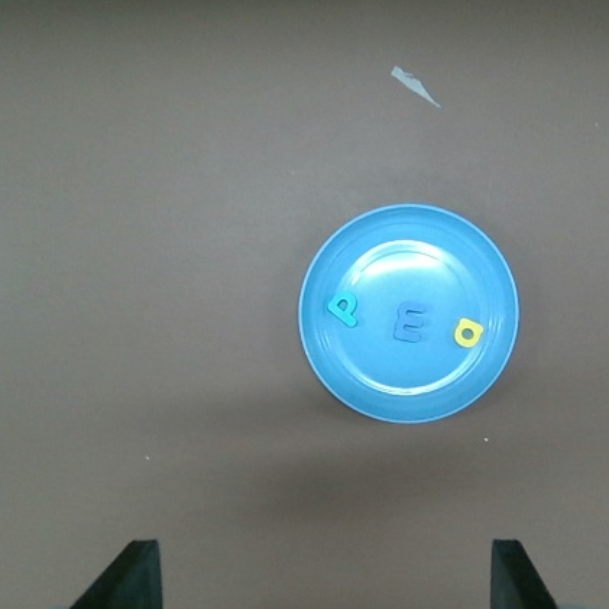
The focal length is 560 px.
Check: the blue plate at <408, 313> lies to the left of the end effector? Yes or no? No.
Estimate the distance between the camera and the blue plate at <408, 313>. (in inches) 20.6 inches.
